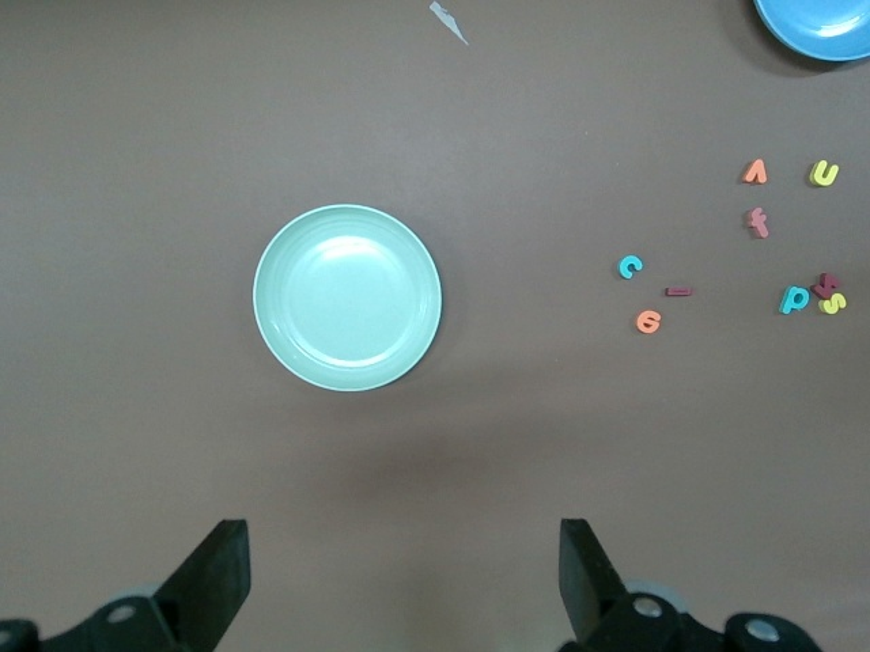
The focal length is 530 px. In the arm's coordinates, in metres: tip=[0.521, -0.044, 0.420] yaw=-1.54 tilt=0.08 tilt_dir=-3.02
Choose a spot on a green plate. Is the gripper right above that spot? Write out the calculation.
Green plate: pixel (345, 281)
Spot straight below the gripper: (426, 325)
Gap right in the picture ≈ -0.087 m
Gap up in the picture ≈ 0.047 m
Picture right, in the arm's axes = (cos(yaw), sin(yaw)) = (cos(-1.54), sin(-1.54)) = (0.031, -1.000)
Picture up, in the arm's axes = (-sin(yaw), cos(yaw)) = (1.000, 0.031)
Move = gap right × picture right + gap up × picture up = -0.087 × (0.031, -1.000) + 0.047 × (1.000, 0.031) = (0.044, 0.088) m
New position = tip + move = (0.521, -0.044) + (0.044, 0.088) = (0.565, 0.044) m
Distance to move = √(0.044² + 0.088²) = 0.098 m
Lined up (within 0.02 m)? 0.098 ≥ 0.02, so no
